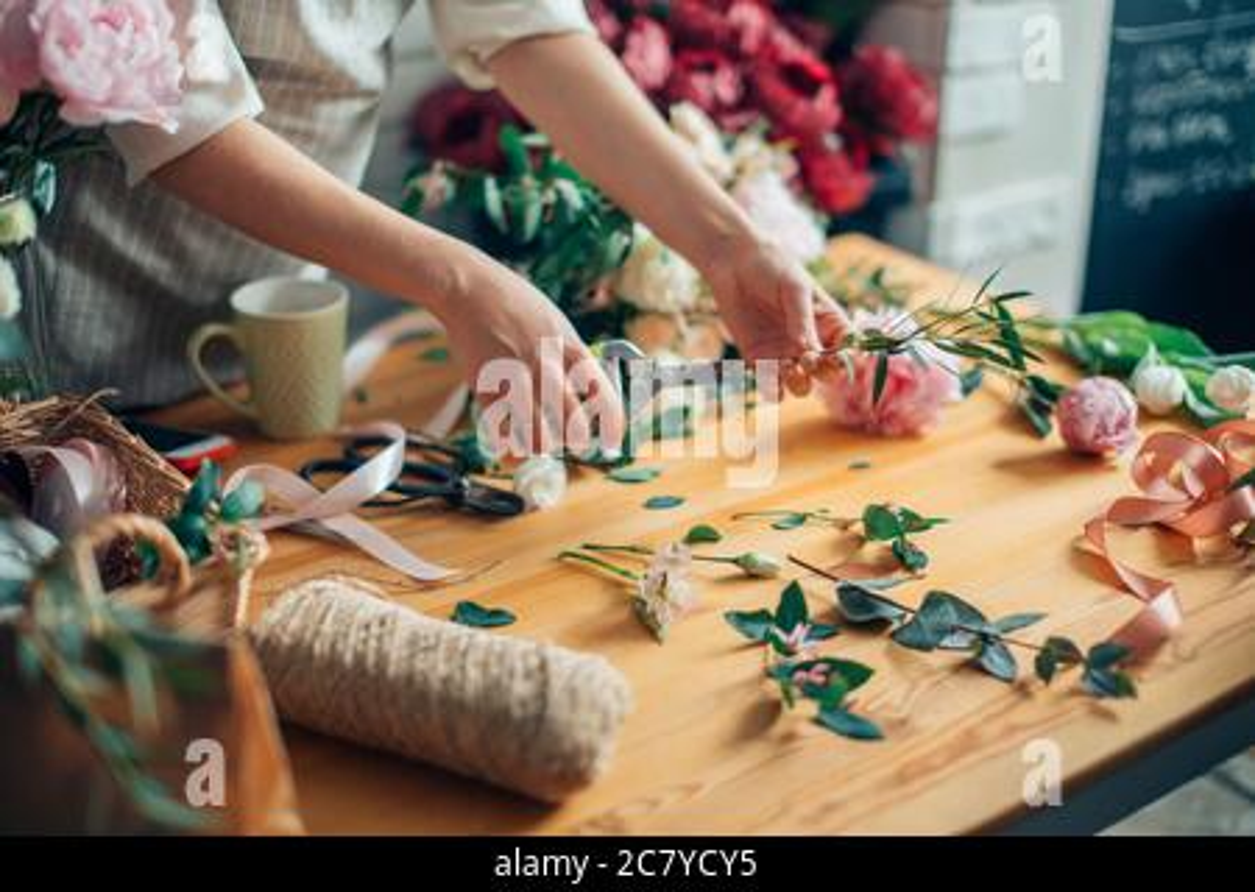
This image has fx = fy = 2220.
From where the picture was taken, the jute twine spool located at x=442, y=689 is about 111.7 centimeters away.
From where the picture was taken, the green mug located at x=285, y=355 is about 145.1 centimeters away.
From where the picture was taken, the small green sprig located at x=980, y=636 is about 124.4 centimeters away.
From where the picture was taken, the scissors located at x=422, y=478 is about 143.8 centimeters away.
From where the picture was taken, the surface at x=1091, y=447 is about 145.0 centimeters away.
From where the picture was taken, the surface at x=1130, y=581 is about 129.3 centimeters away.
